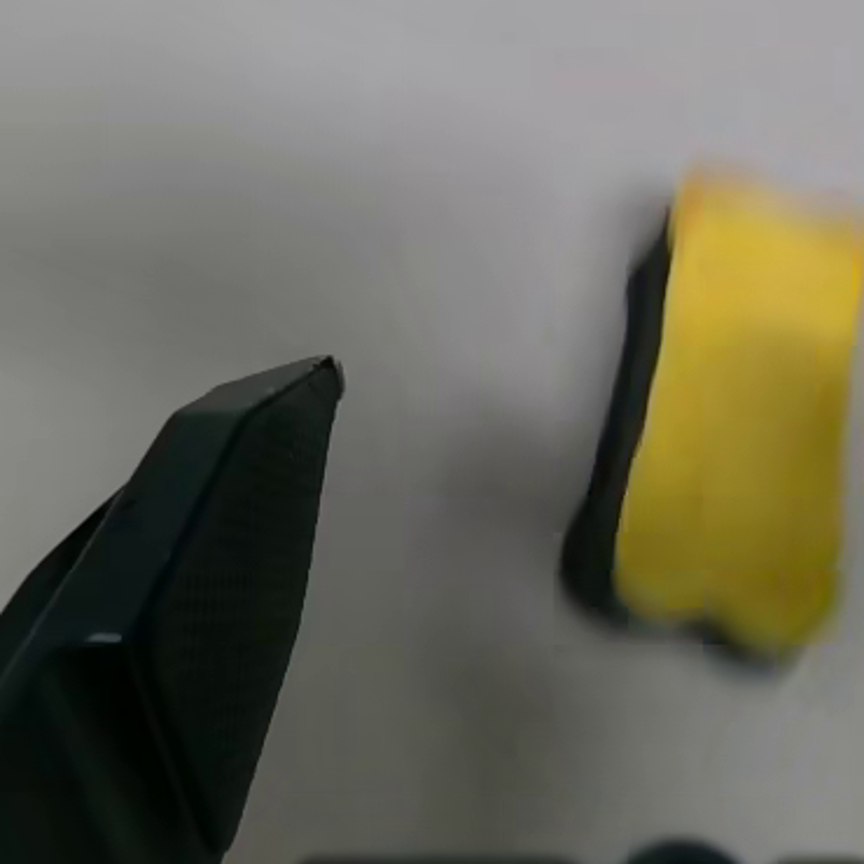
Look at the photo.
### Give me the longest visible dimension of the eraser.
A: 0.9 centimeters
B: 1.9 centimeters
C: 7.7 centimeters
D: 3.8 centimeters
C

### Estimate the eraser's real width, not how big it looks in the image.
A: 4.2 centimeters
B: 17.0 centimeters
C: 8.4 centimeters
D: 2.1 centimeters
A

